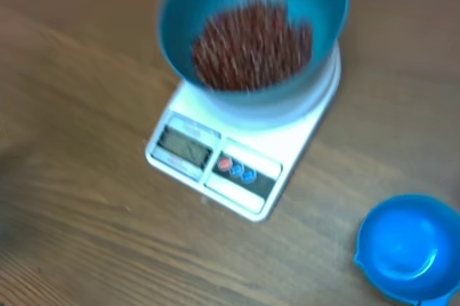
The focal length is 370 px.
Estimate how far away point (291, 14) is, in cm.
37.5
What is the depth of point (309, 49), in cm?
36.2
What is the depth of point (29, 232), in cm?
45.4
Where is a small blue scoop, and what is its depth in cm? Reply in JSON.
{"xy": [416, 247], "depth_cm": 33.8}
